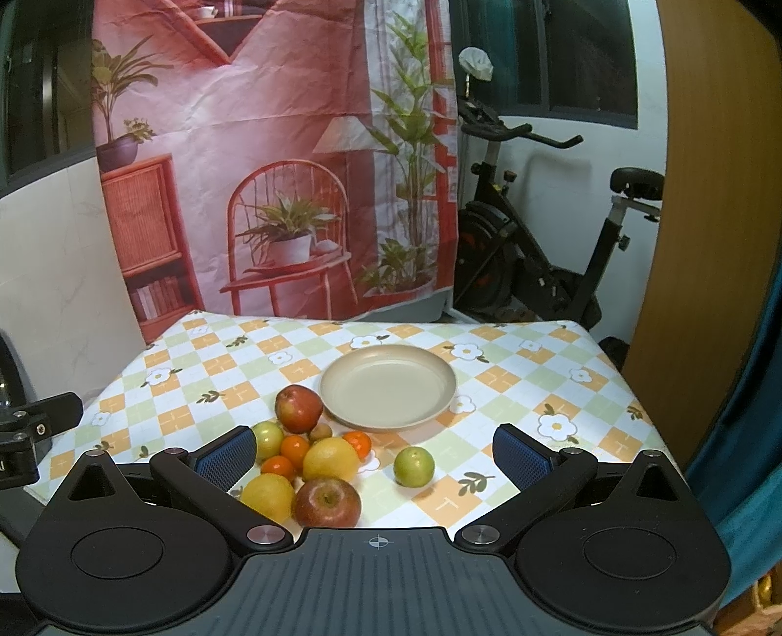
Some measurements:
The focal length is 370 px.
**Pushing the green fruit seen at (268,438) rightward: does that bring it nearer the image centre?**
yes

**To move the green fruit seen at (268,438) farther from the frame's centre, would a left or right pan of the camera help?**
right

